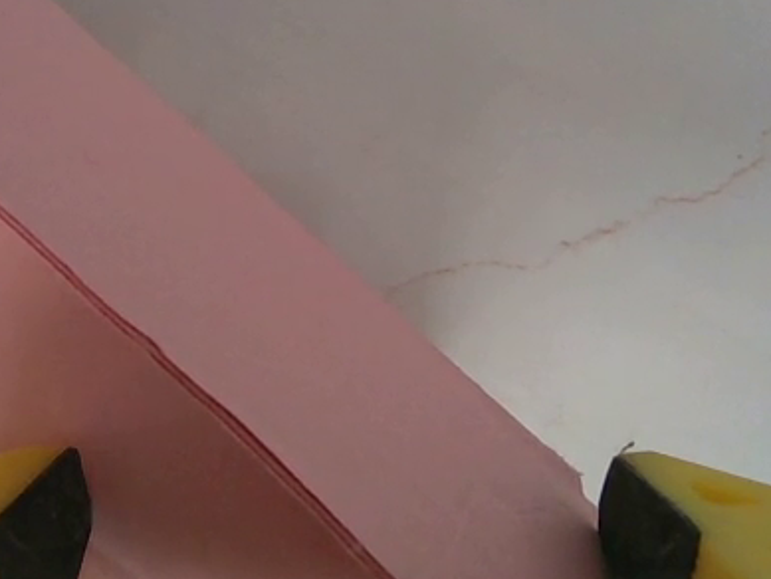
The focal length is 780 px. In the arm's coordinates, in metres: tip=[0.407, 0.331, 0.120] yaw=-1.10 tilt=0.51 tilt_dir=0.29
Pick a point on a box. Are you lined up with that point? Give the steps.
Box: at (100, 288)
Where the gripper would land: (342, 486)
Error right in the image ≈ -0.028 m
Error up in the image ≈ 0.024 m
Image right, in the arm's axes = (cos(yaw), sin(yaw)) = (cos(-1.10), sin(-1.10)) = (0.454, -0.891)
Image up, in the arm's axes = (-sin(yaw), cos(yaw)) = (0.891, 0.454)
Move = error right × image right + error up × image up = -0.028 × (0.454, -0.891) + 0.024 × (0.891, 0.454) = (0.009, 0.036) m
Goal = tip + move = (0.407, 0.331) + (0.009, 0.036) = (0.416, 0.367) m
Distance to move = √(0.009² + 0.036²) = 0.037 m
Lined up (within 0.02 m)? 0.037 ≥ 0.02, so no
